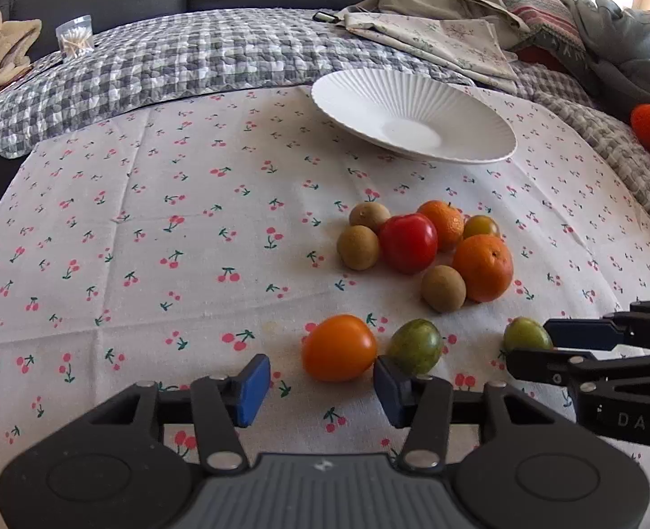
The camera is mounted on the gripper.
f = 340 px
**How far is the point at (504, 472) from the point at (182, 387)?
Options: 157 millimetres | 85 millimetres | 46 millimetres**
157 millimetres

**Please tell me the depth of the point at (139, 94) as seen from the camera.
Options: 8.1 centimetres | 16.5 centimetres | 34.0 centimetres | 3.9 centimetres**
34.0 centimetres

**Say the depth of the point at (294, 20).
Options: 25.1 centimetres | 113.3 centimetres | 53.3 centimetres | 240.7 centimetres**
53.3 centimetres

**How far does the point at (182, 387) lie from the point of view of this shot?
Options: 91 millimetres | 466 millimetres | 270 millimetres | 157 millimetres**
157 millimetres

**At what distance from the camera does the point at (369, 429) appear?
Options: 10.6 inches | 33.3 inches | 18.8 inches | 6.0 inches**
6.0 inches

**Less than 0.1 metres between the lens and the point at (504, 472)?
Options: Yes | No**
Yes

